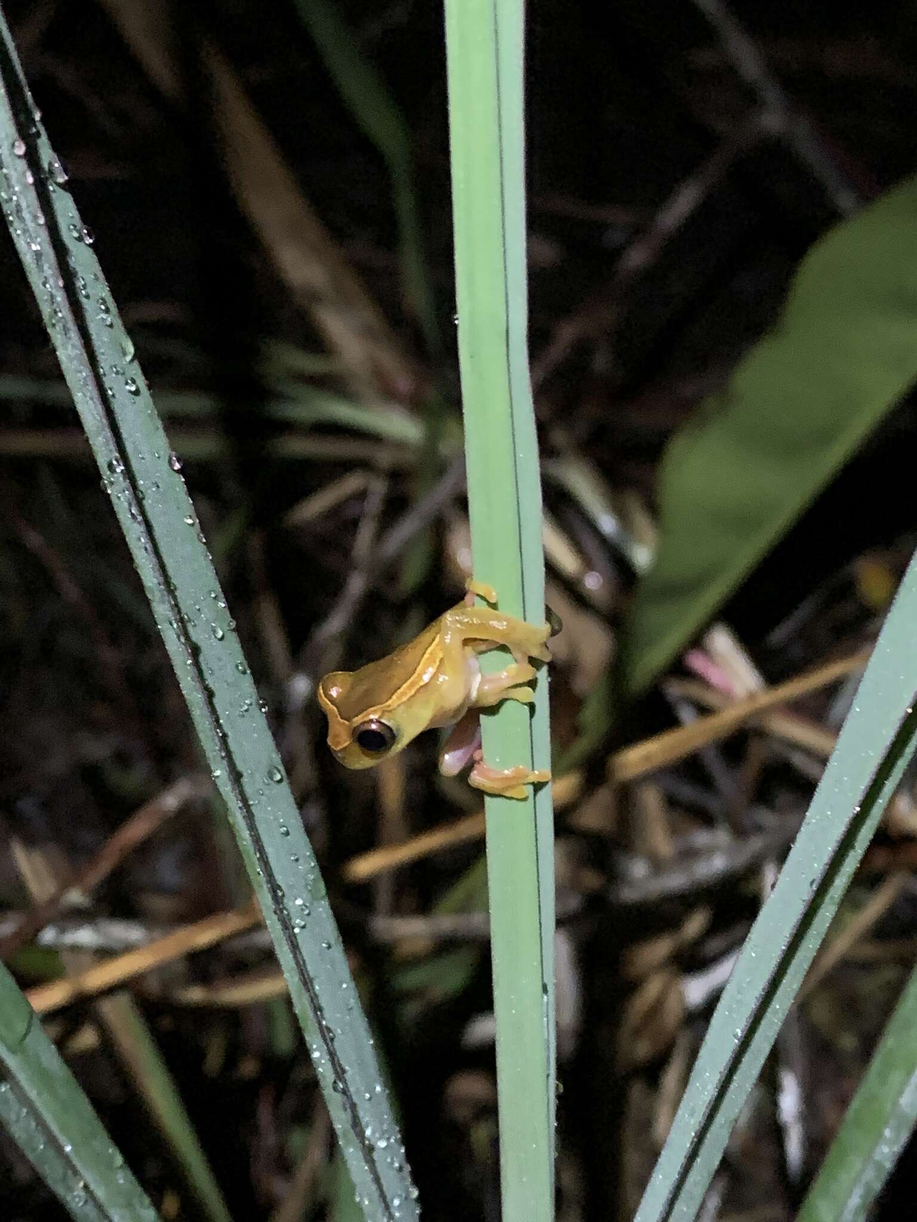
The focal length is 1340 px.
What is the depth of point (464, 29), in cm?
9.2
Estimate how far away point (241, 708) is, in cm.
10.2
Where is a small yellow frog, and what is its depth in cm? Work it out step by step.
Position in the image: (438, 693)
Endpoints: (328, 740), (555, 629)
Span in pixels = √((555 - 328)² + (740 - 629)²) = 253 px
Physical span ≈ 2.4 cm
Depth = focal length · physical span / span in pixels = 1340 · 2.4 / 253 = 12.7 cm
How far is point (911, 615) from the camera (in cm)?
9.9
